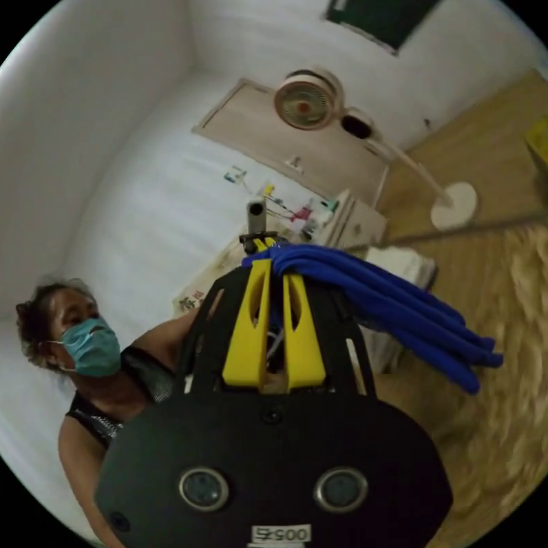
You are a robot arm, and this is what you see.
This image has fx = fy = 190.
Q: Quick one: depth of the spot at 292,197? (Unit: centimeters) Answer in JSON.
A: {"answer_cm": 204.2}
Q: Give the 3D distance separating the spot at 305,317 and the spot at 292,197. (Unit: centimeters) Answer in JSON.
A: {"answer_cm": 215.3}
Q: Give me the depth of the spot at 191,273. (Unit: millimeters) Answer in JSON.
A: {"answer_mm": 1939}
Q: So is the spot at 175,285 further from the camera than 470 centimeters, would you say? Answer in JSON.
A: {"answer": false}
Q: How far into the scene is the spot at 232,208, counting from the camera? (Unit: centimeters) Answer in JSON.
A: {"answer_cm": 195.4}
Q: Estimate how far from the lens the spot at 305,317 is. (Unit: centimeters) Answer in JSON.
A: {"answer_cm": 8.2}
